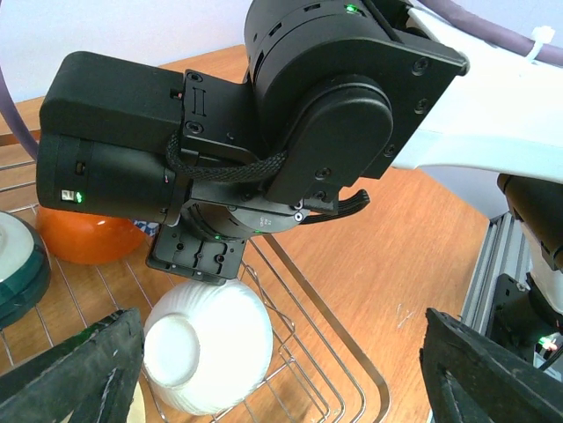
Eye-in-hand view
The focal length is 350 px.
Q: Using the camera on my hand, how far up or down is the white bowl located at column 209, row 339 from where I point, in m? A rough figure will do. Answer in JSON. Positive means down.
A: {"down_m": 0.13}
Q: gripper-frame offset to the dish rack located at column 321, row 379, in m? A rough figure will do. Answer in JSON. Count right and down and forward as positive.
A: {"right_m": 0.05, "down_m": 0.28, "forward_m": 0.20}
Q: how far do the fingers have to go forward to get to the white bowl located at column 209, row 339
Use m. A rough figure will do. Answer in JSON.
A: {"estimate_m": 0.12}
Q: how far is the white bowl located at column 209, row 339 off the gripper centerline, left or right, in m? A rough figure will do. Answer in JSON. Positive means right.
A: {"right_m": -0.06}
